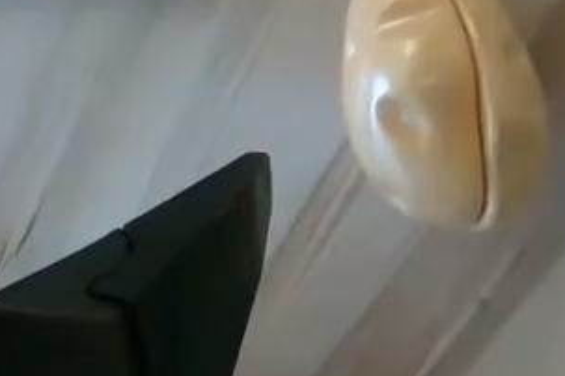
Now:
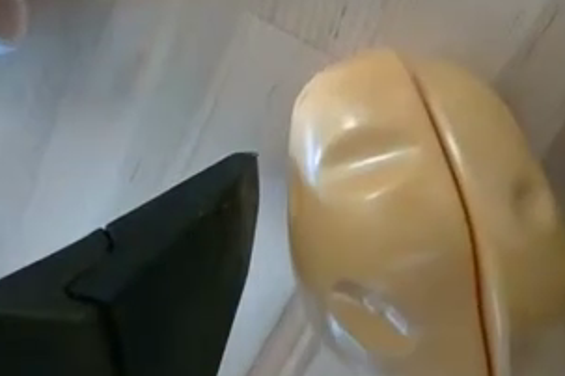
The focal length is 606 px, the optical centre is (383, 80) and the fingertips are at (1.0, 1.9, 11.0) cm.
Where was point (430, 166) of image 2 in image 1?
[447, 29]
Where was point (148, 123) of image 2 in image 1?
[229, 22]
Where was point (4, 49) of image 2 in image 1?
out of view
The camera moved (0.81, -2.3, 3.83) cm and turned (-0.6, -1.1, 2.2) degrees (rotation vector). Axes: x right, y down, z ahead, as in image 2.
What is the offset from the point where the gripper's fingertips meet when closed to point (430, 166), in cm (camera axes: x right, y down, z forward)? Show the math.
Same point in image 1: (447, 29)
Lens distortion: small
With the camera's turn undone = (447, 29) rotated by (0.6, 1.1, -2.2) degrees = (457, 20)
Parallax in y = 20 − 166 = -146 px
Pixels from centre = 20 − 80 = -60 px
Depth = (focal length × move down − pixels from centre × move ahead) ÷ parallax = (606 × (-2.3) − (-60) × 3.83) ÷ (-146) = (-1393.8 − (-229.8)) ÷ (-146) = -1164 ÷ (-146) = 8.0 cm
Right of the camera = (x − centre x) × depth ÷ focal length = (430 − 383) × 8.0 ÷ 606 = 0.6 cm
Down from the camera = (y − centre y) × depth ÷ focal length = (166 − 80) × 8.0 ÷ 606 = 1.1 cm
Offset = (right, down, depth) − fingertips = (0.6, 1.1, 8.0) − (1.0, 1.9, 11.0) = (-0.4, -0.8, -3.0) cm
Between the fingers? maybe
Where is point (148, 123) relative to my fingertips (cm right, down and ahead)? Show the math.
Same point in image 1: (229, 22)
Lens distortion: small
With the camera's turn undone = (229, 22) rotated by (0.6, 1.1, -2.2) degrees = (239, 22)
Parallax in y = 22 − 123 = -101 px
Pixels from centre = 22 − 80 = -58 px
Depth = (focal length × move down − pixels from centre × move ahead) ÷ parallax = (606 × (-2.3) − (-58) × 3.83) ÷ (-101) = (-1393.8 − (-222.14)) ÷ (-101) = -1171.66 ÷ (-101) = 11.6 cm
Right of the camera = (x − centre x) × depth ÷ focal length = (148 − 383) × 11.6 ÷ 606 = -4.5 cm
Down from the camera = (y − centre y) × depth ÷ focal length = (123 − 80) × 11.6 ÷ 606 = 0.8 cm
Offset = (right, down, depth) − fingertips = (-4.5, 0.8, 11.6) − (1.0, 1.9, 11.0) = (-5.5, -1.1, 0.6) cm
Between the fingers? no
